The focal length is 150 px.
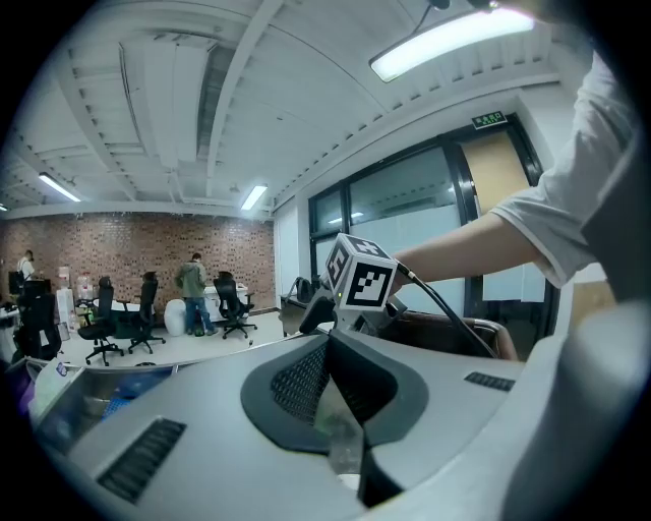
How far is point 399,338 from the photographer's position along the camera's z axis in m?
0.494

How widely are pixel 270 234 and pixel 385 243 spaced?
118.82 inches

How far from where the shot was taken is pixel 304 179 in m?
2.591

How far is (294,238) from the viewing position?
9.996ft

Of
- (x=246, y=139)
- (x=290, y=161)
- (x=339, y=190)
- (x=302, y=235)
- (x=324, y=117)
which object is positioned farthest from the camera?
(x=302, y=235)

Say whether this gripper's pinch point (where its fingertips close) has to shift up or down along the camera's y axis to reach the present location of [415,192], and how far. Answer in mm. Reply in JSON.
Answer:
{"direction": "up", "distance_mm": 843}

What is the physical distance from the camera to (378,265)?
17.9 centimetres

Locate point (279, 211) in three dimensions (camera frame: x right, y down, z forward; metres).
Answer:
(-1.209, -1.195, 3.625)

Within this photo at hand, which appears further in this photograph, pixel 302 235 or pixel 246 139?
pixel 302 235

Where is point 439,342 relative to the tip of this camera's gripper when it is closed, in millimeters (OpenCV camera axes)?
(347, 211, 276)

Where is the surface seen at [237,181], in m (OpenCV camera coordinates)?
(-1.738, -1.494, 2.519)

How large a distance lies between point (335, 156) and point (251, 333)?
331.5cm

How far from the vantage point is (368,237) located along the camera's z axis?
2.135 m

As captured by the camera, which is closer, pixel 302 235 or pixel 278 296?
pixel 302 235

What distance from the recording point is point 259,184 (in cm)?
211.1

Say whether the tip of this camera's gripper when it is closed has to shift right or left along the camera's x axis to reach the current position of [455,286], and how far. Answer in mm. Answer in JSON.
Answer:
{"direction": "right", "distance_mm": 1273}

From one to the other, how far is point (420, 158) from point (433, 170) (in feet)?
0.815

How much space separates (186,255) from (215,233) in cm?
79.3

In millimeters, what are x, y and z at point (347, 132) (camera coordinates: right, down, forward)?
(254, -1643, 1652)

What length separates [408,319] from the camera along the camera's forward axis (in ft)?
1.600

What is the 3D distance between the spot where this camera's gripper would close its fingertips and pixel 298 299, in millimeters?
2124

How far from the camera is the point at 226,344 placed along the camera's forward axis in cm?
207.2

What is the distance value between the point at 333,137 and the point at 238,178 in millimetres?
1870

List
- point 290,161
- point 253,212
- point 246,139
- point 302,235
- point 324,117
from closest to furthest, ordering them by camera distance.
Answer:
point 324,117
point 246,139
point 290,161
point 302,235
point 253,212

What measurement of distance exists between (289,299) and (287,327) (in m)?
0.526

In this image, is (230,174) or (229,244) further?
(229,244)

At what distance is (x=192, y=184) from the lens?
2163 millimetres
